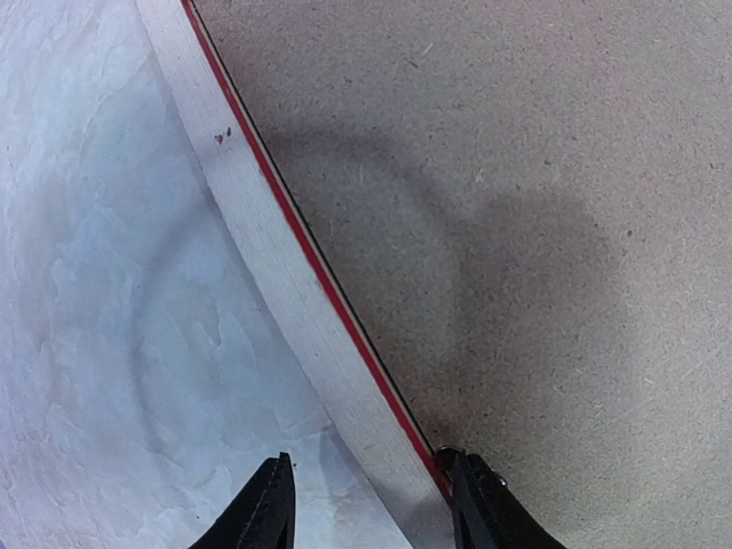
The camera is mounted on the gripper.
> For the point at (105, 191) and the point at (487, 102), whose distance to the camera is larger?
the point at (105, 191)
> Tell me the distance between the point at (627, 372) and the point at (487, 102). Spell it out.
three inches
> Ranking the point at (273, 372) and the point at (627, 372) by distance from the camera, which comes out farther?
the point at (273, 372)
> Estimate the distance between the camera and the point at (279, 381). Spell it out.
five inches
> Find the depth of the point at (259, 367). Spell it out.
five inches
> How far from the camera would you say the point at (440, 46) is? Spell it out.
four inches
